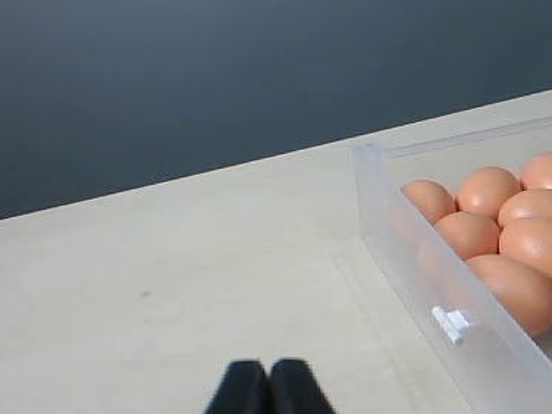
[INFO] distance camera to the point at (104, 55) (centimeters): 98.7
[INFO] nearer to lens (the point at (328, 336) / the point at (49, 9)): point at (328, 336)
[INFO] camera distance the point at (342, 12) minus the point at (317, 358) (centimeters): 65.5
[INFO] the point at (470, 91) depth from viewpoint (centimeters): 110.5
